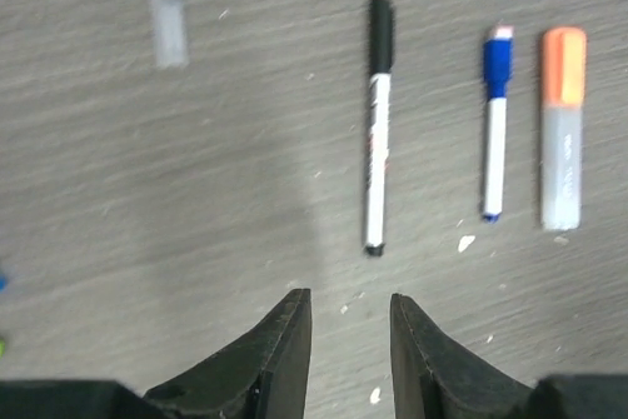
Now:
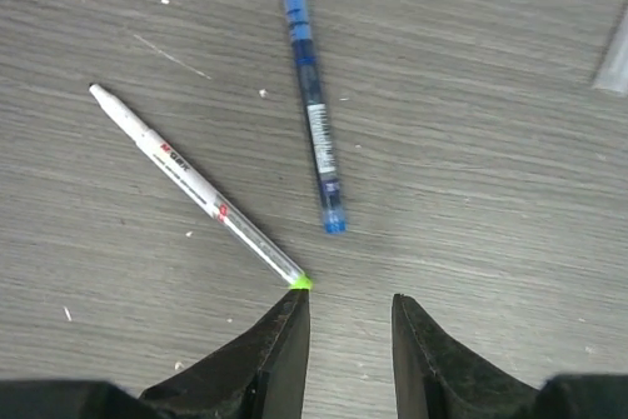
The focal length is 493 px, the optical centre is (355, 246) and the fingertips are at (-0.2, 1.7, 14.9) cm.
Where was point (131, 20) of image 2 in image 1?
out of view
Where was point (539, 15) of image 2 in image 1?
[80, 30]
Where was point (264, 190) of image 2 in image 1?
out of view
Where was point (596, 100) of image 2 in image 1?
[172, 77]
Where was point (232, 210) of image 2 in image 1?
out of view
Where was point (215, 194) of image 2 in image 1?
out of view
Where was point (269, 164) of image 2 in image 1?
out of view
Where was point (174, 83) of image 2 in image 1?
out of view
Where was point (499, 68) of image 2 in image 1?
[70, 89]
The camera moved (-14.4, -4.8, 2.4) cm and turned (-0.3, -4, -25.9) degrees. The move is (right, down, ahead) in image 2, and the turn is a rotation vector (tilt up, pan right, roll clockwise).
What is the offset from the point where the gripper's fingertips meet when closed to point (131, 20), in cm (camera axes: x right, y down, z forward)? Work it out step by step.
In image 1: out of view, so can't triangulate
Estimated depth ≈ 21.0 cm
Right of the camera ≈ -9.7 cm
Down from the camera ≈ -9.7 cm
Offset = (right, down, depth) - fingertips = (-9.7, -9.7, 21.0) - (-0.2, 1.7, 14.9) = (-9.5, -11.4, 6.1) cm
Is that point where the fingertips would close? no
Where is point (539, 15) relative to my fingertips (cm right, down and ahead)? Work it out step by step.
In image 1: (80, 30)
Lens distortion: small
Without the rotation = (80, 30) rotated by (0.3, 4, 25.9) degrees = (239, -56)
Disparity in x = 239 - 539 = -300 px
Pixels from centre = 239 - 355 = -116 px
Depth = (focal length * move right - pixels from centre * move ahead) / disparity = (493 * (-14.4) - (-116) * 2.4) / (-300) = (-7099.2 - (-278.4)) / (-300) = -6820.8 / (-300) = 22.7 cm
Right of the camera ≈ 8.6 cm
Down from the camera ≈ -10.8 cm
Offset = (right, down, depth) - fingertips = (8.6, -10.8, 22.7) - (-0.2, 1.7, 14.9) = (8.8, -12.5, 7.8) cm
Is that point where the fingertips would close? no
